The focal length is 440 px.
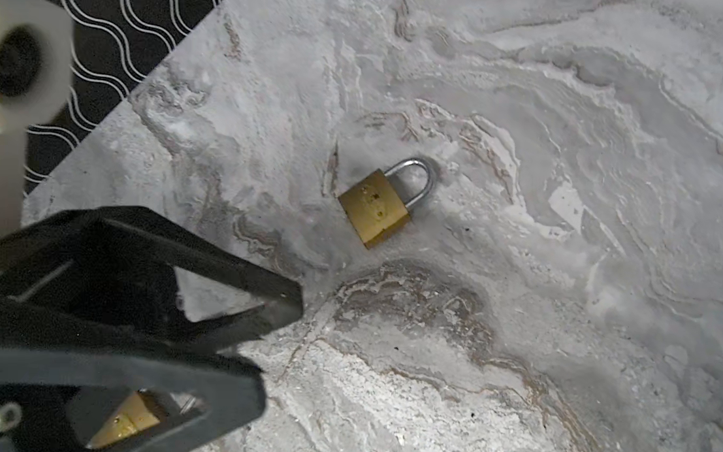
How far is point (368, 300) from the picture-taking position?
30.8cm

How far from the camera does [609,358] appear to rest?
0.769ft

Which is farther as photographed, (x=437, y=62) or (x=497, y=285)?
(x=437, y=62)

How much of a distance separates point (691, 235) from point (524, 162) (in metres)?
0.115

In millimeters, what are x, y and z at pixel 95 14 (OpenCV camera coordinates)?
(-292, -217, 541)

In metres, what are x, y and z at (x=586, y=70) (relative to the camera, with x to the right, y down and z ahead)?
(0.175, -0.111, 0.331)

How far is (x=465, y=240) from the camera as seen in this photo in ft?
0.988

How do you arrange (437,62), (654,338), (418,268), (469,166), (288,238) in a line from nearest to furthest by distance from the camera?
(654,338) → (418,268) → (469,166) → (288,238) → (437,62)

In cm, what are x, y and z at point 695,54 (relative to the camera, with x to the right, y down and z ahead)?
(24.3, -11.6, 30.4)

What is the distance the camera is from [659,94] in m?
0.300

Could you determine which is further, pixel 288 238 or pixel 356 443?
pixel 288 238

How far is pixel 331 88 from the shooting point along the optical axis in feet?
1.382

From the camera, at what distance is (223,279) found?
0.575ft

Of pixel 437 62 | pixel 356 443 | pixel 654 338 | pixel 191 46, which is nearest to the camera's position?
pixel 654 338

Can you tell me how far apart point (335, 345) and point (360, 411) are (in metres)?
0.047

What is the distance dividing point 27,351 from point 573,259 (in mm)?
267

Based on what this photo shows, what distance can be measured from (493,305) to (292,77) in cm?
29.2

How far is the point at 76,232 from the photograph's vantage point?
16.7 cm

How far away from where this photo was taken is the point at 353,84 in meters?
0.413

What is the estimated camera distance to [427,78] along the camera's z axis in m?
0.386

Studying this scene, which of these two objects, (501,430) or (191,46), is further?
(191,46)

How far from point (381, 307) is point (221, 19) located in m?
0.399

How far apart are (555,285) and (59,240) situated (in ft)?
0.820
